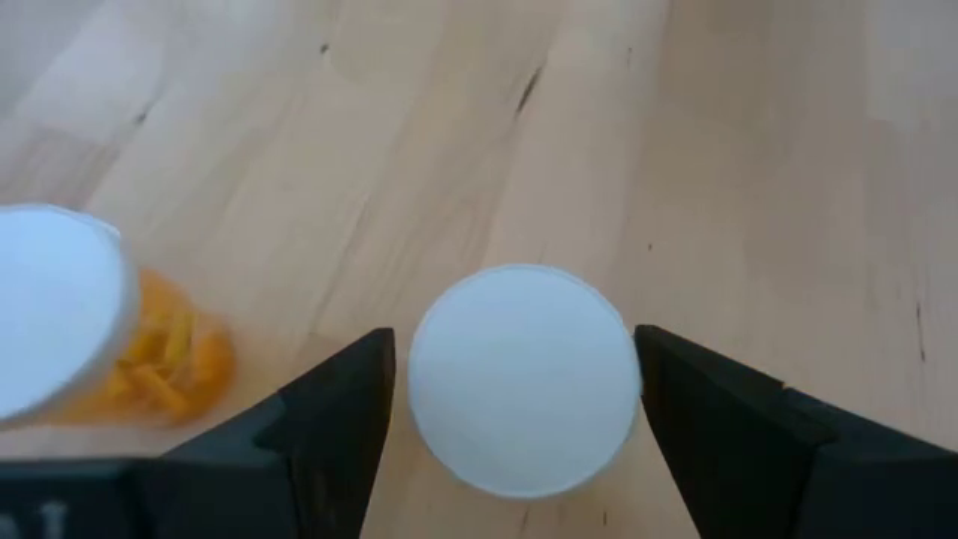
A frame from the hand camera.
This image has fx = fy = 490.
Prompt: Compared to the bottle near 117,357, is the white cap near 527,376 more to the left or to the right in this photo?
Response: right

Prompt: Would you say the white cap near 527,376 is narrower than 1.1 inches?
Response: No

